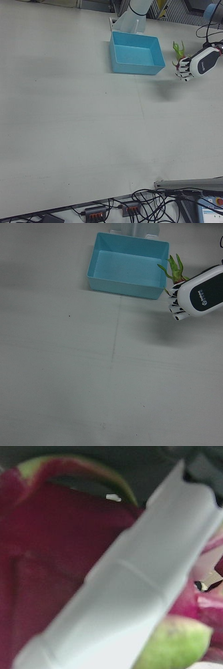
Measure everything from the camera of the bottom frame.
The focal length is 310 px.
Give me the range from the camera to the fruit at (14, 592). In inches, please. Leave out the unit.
3.3
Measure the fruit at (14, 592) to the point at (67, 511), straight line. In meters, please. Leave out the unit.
0.030
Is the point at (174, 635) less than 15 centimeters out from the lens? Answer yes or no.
yes
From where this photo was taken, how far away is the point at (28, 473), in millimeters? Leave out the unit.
91
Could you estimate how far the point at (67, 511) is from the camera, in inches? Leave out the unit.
3.8
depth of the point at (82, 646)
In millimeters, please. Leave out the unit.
66
